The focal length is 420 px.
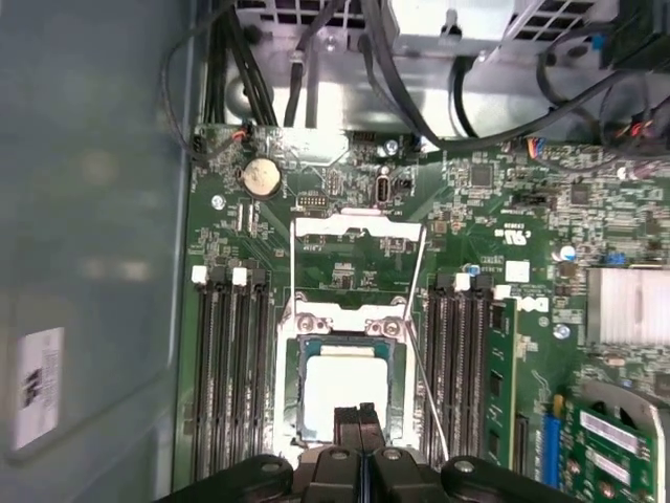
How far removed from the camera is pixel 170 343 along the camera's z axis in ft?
0.71

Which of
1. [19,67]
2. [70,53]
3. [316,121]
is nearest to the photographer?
[19,67]

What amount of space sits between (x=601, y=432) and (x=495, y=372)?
0.05 meters

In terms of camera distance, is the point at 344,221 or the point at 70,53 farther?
the point at 344,221

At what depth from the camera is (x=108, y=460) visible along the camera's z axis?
0.515 ft

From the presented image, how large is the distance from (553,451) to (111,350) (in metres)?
0.22

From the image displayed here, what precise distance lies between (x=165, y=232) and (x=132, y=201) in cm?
4.0

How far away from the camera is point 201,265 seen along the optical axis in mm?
209

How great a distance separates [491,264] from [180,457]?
19.9 centimetres

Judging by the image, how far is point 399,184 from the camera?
0.23 m

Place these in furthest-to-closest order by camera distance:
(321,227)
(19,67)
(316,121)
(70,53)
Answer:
(316,121)
(321,227)
(70,53)
(19,67)

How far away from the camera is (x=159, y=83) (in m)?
0.19

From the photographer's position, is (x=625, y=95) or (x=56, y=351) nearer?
(x=56, y=351)

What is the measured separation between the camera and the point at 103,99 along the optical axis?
140 mm

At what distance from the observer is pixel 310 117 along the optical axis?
0.810 ft

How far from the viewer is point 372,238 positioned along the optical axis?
228 millimetres

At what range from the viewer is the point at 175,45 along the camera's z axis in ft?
0.65

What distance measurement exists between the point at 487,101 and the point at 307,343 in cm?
17.9

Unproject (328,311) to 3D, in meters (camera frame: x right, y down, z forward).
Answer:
(-0.002, 0.030, 0.223)

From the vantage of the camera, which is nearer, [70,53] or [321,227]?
[70,53]

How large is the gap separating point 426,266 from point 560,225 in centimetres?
8.1

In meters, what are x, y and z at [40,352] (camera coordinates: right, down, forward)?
(-0.081, 0.027, 0.114)

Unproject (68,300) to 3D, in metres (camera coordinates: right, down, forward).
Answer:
(-0.081, 0.014, 0.126)
